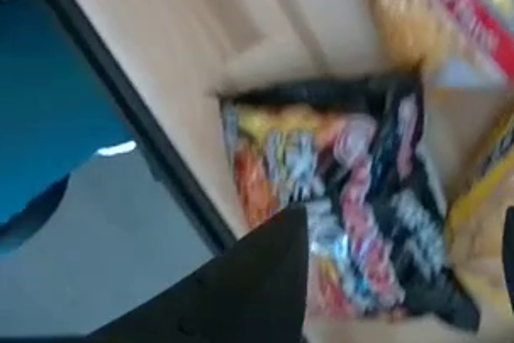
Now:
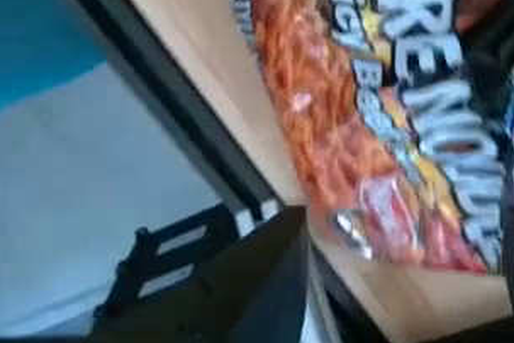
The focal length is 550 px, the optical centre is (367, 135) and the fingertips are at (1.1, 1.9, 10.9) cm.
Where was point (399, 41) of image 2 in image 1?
[296, 181]
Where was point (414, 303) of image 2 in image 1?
out of view
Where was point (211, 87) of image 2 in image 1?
[220, 204]
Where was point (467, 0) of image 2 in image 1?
[320, 162]
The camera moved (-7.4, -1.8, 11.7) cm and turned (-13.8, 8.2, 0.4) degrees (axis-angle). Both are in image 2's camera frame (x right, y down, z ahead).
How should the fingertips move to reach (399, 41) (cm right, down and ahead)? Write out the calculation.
In image 1: (296, 181)
Lens distortion: small
Without the rotation = (296, 181) rotated by (13.8, -8.2, -0.4) degrees = (212, 48)
Parallax in x = 212 - 399 = -187 px
Pixels from centre = 212 - 367 = -155 px
Depth = (focal length × move right - pixels from centre × move ahead) / parallax = (550 × (-7.4) - (-155) × 11.7) / (-187) = (-4070 - (-1813.5)) / (-187) = -2256.5 / (-187) = 12.1 cm
Right of the camera = (x - centre x) × depth / focal length = (399 - 367) × 12.1 / 550 = 0.7 cm
Down from the camera = (y - centre y) × depth / focal length = (41 - 135) × 12.1 / 550 = -2.1 cm
From the fingertips = (right, down, depth) - fingertips = (0.7, -2.1, 12.1) - (1.1, 1.9, 10.9) = (-0.4, -4.0, 1.2) cm
Would closing now pinch that exact spot? no
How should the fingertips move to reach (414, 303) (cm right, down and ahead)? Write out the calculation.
In image 1: out of view, so can't triangulate
Estimated depth ≈ 23.2 cm
Right of the camera = (x - centre x) × depth / focal length = (414 - 367) × 23.2 / 550 = 2.0 cm
Down from the camera = (y - centre y) × depth / focal length = (303 - 135) × 23.2 / 550 = 7.1 cm
From the fingertips = (right, down, depth) - fingertips = (2.0, 7.1, 23.2) - (1.1, 1.9, 10.9) = (0.9, 5.2, 12.3) cm
Would closing now pinch that exact spot? no
